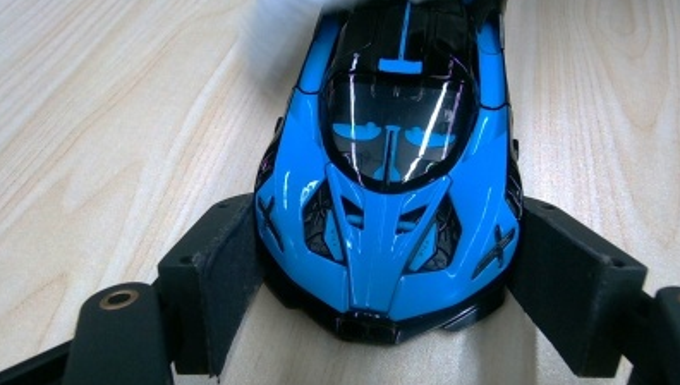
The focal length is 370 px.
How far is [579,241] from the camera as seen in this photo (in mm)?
66

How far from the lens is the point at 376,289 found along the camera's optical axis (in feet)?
0.257

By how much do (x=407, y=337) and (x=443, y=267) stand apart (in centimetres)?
1.7

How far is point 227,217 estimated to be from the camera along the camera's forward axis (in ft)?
0.260

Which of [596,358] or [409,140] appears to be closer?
[596,358]

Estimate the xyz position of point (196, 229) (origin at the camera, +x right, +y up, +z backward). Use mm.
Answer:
(-28, -7, -74)

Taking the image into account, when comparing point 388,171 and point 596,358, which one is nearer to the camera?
point 596,358

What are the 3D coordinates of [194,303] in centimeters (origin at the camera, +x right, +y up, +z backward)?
(-2.4, -1.8, -6.1)

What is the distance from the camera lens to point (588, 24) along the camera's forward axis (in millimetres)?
153

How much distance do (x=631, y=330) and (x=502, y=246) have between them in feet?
0.085

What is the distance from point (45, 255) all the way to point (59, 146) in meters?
0.044

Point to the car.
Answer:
(392, 176)

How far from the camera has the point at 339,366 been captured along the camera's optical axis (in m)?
0.094

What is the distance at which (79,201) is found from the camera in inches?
4.94

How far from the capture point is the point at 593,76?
138mm

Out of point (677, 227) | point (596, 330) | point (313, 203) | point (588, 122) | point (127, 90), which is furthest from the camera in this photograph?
point (127, 90)

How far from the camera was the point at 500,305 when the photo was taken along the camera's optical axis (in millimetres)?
94

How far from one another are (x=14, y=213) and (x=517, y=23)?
0.202 m
